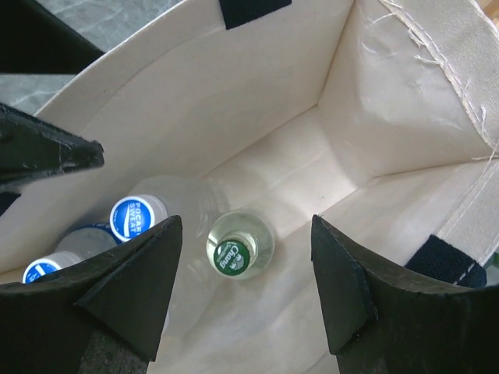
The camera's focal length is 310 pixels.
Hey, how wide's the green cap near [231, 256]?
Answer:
27 millimetres
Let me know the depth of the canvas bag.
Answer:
280 millimetres
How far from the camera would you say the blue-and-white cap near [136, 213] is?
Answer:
190 millimetres
